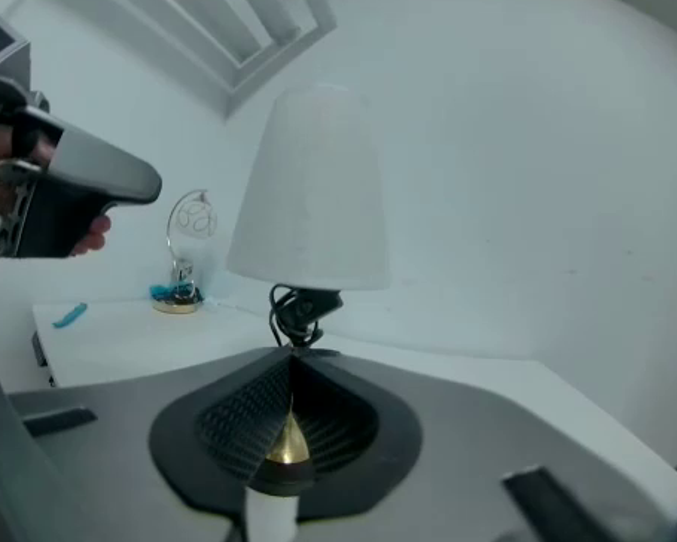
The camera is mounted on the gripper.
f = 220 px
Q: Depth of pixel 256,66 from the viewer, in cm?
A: about 75.8 cm
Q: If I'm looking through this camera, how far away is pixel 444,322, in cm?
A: about 64.7 cm
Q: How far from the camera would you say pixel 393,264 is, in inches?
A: about 26.6 in
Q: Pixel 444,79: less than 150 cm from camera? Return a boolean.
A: true
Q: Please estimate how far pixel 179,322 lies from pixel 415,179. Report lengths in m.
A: about 0.804 m
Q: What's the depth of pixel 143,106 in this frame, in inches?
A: about 17.7 in
